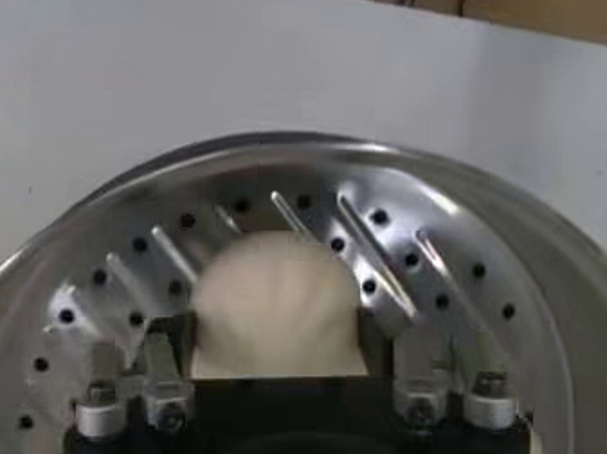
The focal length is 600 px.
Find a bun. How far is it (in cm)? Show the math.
Position in the image: (278, 303)
Endpoints: (193, 305), (357, 301)
Span in the image = √((357 − 193)² + (305 − 301)²) = 164 px
Physical span ≈ 6.4 cm
Depth = focal length × physical span ÷ span in the image = 600 × 6.4 ÷ 164 = 23.4 cm
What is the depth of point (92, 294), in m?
0.260
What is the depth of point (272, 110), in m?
0.408
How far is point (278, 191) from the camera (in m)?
0.256
